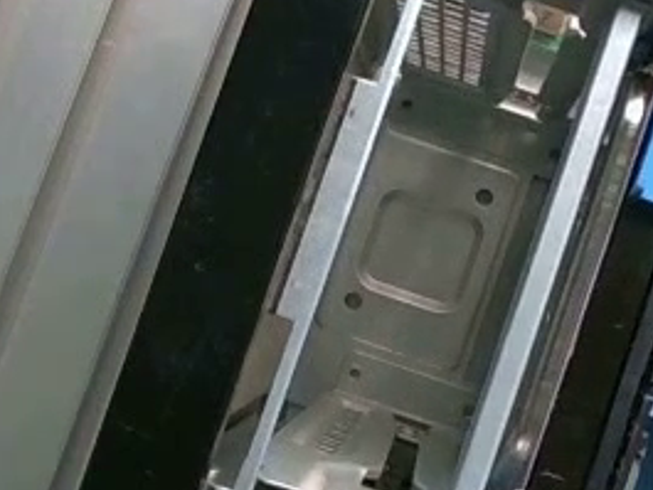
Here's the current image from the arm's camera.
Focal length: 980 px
<question>Give me the depth of the spot at (x=619, y=148). In centimetres, please.</question>
<answer>Approximately 18.6 cm.</answer>
<question>Please give distance of the spot at (x=356, y=92) from the drive cage located at (x=395, y=235). In centimetres, please.</question>
<answer>It's about 16.7 cm.</answer>
<question>Can you tell me which is farther away, the drive cage located at (x=395, y=235) or the spot at (x=356, y=129)?</question>
<answer>The drive cage located at (x=395, y=235) is the farther one.</answer>
